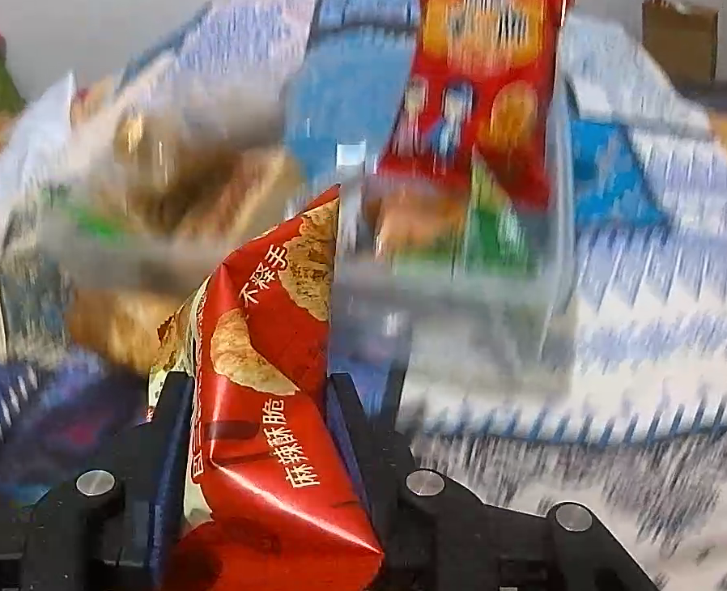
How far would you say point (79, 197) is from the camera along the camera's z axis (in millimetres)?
228

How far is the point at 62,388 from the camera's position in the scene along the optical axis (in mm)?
240

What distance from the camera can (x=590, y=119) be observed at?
301 millimetres

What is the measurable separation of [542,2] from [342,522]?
21.8 cm

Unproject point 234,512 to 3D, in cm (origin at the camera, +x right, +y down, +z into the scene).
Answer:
(-1.9, 3.5, 7.4)

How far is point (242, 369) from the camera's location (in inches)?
3.68

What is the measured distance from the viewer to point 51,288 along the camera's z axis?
1.019 ft

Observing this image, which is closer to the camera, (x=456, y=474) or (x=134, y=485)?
(x=134, y=485)

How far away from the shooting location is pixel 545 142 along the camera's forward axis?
20.3 cm

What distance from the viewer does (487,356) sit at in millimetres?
195

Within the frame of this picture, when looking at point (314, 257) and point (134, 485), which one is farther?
point (314, 257)

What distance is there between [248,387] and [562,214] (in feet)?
0.399

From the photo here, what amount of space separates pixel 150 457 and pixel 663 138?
0.352 metres

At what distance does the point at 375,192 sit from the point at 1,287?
30.9 cm

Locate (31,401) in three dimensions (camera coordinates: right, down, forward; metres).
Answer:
(-0.185, 0.065, 0.236)

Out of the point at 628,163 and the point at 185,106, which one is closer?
the point at 628,163

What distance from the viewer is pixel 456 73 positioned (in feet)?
0.714

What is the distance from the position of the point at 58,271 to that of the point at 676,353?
0.388 m

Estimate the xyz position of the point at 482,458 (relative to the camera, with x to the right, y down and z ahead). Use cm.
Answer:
(4.6, 6.0, 17.8)

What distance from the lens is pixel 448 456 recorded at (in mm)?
181

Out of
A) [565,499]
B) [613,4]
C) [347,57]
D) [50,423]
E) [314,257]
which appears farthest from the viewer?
[613,4]

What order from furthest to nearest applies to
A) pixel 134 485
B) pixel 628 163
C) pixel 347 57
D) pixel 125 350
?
pixel 347 57 → pixel 628 163 → pixel 125 350 → pixel 134 485

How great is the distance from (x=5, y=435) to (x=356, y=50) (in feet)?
1.311
